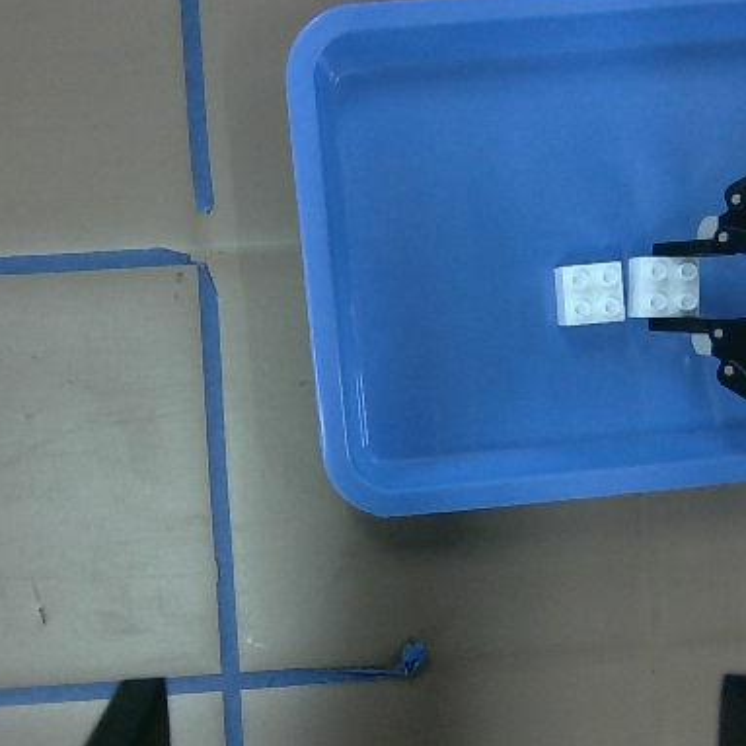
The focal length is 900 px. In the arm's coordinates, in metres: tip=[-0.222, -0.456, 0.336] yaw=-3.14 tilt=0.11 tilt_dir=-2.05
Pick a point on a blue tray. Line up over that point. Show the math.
Blue tray: at (487, 139)
Going straight down, the gripper lands at: (375, 457)
Error right in the picture ≈ 0.064 m
Error up in the picture ≈ 0.175 m
Picture right, in the arm's axes = (cos(yaw), sin(yaw)) = (cos(-3.14), sin(-3.14)) = (-1.000, -0.002)
Picture up, in the arm's axes = (-sin(yaw), cos(yaw)) = (0.002, -1.000)
Move = error right × picture right + error up × picture up = 0.064 × (-1.000, -0.002) + 0.175 × (0.002, -1.000) = (-0.064, -0.175) m
Goal = tip + move = (-0.222, -0.456) + (-0.064, -0.175) = (-0.286, -0.631) m
Distance to move = √((-0.064)² + (-0.175)²) = 0.186 m
Lined up already (within 0.02 m)? 0.186 ≥ 0.02, so no
